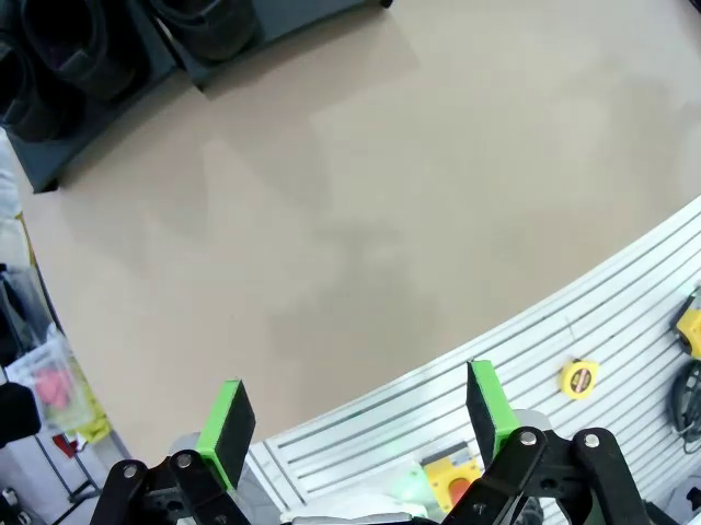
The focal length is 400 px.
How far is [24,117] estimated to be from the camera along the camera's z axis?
0.241 m

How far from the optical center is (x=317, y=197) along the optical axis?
393mm

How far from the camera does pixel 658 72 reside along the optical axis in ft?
1.244

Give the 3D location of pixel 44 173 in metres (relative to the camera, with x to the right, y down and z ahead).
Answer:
(-0.328, -0.101, 0.325)

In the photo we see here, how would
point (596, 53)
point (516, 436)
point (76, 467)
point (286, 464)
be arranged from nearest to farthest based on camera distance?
point (516, 436)
point (596, 53)
point (286, 464)
point (76, 467)

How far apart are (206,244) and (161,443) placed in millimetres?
247

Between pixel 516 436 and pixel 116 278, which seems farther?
pixel 116 278

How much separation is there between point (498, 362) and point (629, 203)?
286 millimetres

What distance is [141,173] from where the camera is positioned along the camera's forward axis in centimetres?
39.3

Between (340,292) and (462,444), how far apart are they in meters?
0.334

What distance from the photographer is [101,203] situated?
395 mm

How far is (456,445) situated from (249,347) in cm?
35.2

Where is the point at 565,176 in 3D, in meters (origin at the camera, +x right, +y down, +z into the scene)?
(0.236, -0.102, 0.389)

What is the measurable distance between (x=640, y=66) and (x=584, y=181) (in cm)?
21.1

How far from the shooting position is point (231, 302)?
399 mm

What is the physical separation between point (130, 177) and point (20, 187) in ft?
0.645

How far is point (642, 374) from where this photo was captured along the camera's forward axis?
0.537 meters

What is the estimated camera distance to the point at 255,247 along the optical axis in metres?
0.396

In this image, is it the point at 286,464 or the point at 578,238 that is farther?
the point at 286,464

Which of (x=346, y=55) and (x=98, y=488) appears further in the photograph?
(x=98, y=488)

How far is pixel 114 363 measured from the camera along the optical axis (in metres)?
0.403

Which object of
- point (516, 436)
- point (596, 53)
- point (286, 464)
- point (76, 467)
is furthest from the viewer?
point (76, 467)

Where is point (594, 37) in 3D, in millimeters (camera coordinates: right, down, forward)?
(309, -295, 379)
